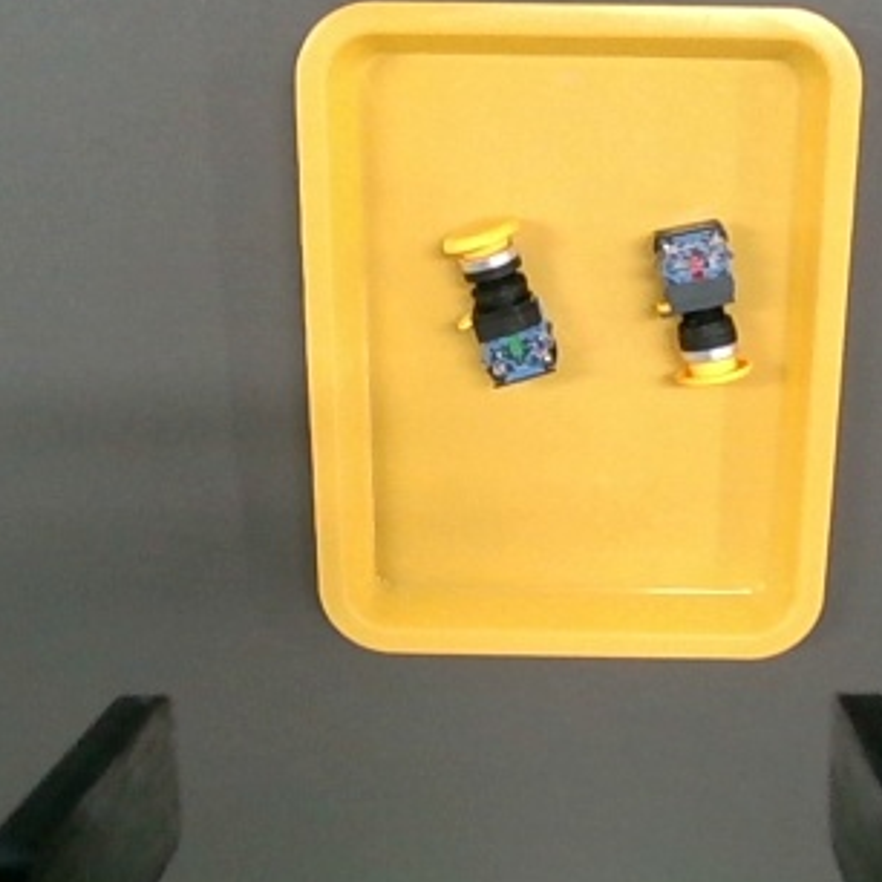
Q: Measure the width of the yellow tray from the image. In cm, please. Roughly is fine.
A: ~26 cm
